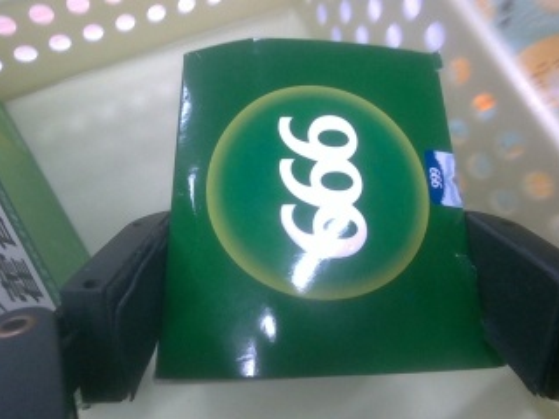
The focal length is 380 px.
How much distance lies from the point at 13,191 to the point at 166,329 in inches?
3.43

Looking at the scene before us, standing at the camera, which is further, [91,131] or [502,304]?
[91,131]

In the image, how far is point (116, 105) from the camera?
18.4 cm

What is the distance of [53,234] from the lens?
138mm

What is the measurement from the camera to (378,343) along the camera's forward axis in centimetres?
7.8

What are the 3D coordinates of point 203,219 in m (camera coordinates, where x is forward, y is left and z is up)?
(0.084, 0.017, -0.002)

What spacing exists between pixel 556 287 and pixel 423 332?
0.03 meters

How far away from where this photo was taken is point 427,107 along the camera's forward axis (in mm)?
97

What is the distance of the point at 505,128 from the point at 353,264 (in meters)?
0.08

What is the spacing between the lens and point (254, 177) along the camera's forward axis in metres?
0.09

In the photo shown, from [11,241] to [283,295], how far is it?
77 mm

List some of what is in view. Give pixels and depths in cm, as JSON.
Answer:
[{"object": "glossy green box", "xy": [317, 191], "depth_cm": 8.7}]

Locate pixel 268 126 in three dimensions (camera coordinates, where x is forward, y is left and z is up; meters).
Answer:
(0.090, 0.003, 0.020)

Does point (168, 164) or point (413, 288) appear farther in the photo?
point (168, 164)

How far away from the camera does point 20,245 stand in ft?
0.35

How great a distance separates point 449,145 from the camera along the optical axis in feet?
0.31

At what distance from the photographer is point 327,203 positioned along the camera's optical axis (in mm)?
86

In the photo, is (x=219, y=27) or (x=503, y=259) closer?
(x=503, y=259)
